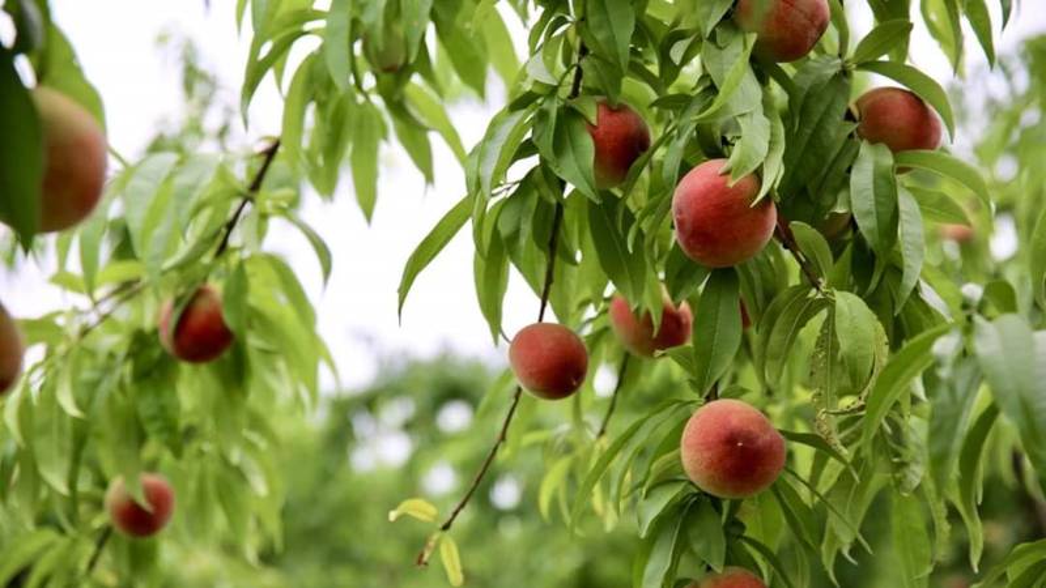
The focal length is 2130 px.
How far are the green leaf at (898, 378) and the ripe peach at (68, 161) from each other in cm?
52 centimetres
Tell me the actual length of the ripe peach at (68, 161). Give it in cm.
7 centimetres
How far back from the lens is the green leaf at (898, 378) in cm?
132 centimetres
